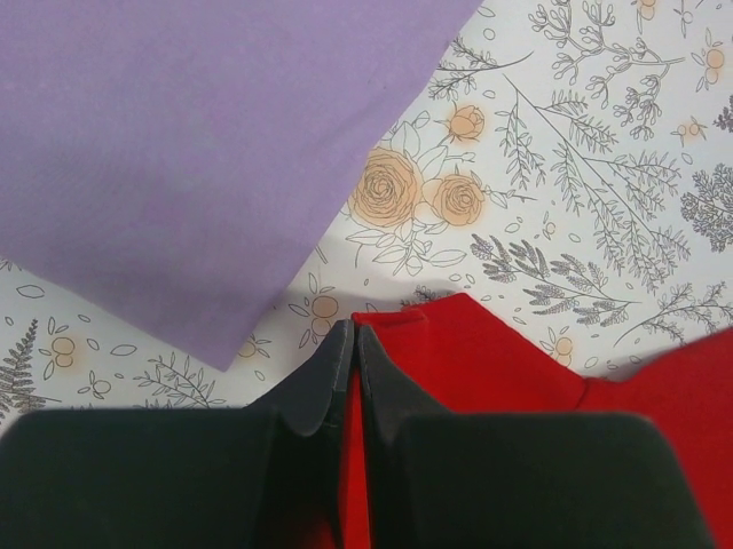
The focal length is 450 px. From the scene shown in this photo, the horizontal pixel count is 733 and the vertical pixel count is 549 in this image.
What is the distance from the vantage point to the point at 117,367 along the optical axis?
0.659 ft

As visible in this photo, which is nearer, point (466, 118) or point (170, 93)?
point (170, 93)

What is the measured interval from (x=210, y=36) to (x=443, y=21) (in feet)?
0.343

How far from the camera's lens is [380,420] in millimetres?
71

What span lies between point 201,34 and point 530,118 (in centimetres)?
16.7

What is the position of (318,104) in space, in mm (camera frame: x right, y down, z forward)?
(-17, -75, 192)

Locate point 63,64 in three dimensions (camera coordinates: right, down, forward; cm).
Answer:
(-11.4, -8.3, 17.2)

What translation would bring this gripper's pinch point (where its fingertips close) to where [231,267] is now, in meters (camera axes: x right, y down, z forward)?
(-0.053, -0.023, 0.043)

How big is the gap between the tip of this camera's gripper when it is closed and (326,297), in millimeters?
73

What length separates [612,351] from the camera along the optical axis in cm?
26.0

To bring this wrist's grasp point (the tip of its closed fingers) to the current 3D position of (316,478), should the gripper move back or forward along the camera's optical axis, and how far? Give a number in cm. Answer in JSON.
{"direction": "back", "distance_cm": 9.9}

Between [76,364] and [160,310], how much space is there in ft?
0.155

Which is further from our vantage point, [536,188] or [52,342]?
[536,188]

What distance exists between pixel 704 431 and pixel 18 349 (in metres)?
0.357

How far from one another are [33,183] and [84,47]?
5.7 cm

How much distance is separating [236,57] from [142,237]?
84 millimetres

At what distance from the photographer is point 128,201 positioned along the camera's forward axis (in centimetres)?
18.0

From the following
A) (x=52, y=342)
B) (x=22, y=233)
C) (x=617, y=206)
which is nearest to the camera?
(x=22, y=233)

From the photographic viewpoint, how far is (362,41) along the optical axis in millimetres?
195

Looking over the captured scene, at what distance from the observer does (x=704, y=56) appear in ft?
0.855

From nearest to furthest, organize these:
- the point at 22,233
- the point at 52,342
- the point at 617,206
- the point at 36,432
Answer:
1. the point at 36,432
2. the point at 22,233
3. the point at 52,342
4. the point at 617,206

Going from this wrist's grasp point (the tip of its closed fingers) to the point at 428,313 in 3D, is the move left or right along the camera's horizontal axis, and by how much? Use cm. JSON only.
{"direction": "right", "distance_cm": 3.7}

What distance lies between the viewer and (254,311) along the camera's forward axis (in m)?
0.199

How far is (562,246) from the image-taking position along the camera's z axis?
9.77 inches

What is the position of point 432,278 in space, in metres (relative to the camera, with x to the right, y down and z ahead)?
(0.039, 0.000, 0.232)

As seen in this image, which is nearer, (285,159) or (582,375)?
(285,159)

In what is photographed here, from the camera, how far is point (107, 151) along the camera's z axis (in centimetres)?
17.6
